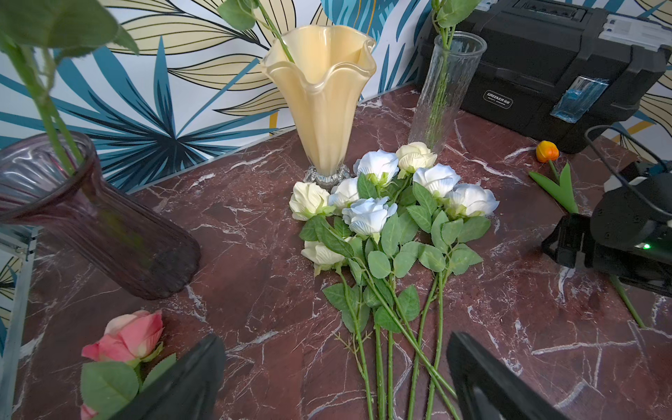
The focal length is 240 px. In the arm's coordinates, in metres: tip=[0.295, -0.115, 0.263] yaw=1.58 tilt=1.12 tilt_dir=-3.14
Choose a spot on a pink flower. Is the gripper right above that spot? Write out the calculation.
Pink flower: pixel (129, 340)
Spot straight below the gripper: (334, 382)
Gap right in the picture ~ -0.247 m
Gap up in the picture ~ 0.037 m
Picture right, in the arm's axes = (cos(yaw), sin(yaw)) = (cos(1.58), sin(1.58)) = (-0.009, 1.000)
Picture up, in the arm's axes = (-sin(yaw), cos(yaw)) = (-1.000, -0.009)
Move = gap right * picture right + gap up * picture up = -0.247 * (-0.009, 1.000) + 0.037 * (-1.000, -0.009) = (-0.035, -0.247) m
New position = tip + move = (0.295, -0.115) + (-0.035, -0.247) = (0.260, -0.362) m
Length of the move = sqrt((-0.035)**2 + (-0.247)**2) = 0.249 m
Lined up (within 0.02 m)? 0.249 >= 0.02, so no
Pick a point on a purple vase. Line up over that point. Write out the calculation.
Purple vase: pixel (145, 252)
Spot straight below the gripper: (334, 382)
Gap right in the picture ~ -0.235 m
Gap up in the picture ~ 0.119 m
Picture right, in the arm's axes = (cos(yaw), sin(yaw)) = (cos(1.58), sin(1.58)) = (-0.009, 1.000)
Picture up, in the arm's axes = (-sin(yaw), cos(yaw)) = (-1.000, -0.009)
Move = gap right * picture right + gap up * picture up = -0.235 * (-0.009, 1.000) + 0.119 * (-1.000, -0.009) = (-0.117, -0.236) m
New position = tip + move = (0.295, -0.115) + (-0.117, -0.236) = (0.178, -0.351) m
Length of the move = sqrt((-0.117)**2 + (-0.236)**2) = 0.263 m
Lined up already (within 0.02 m)? 0.263 >= 0.02, so no
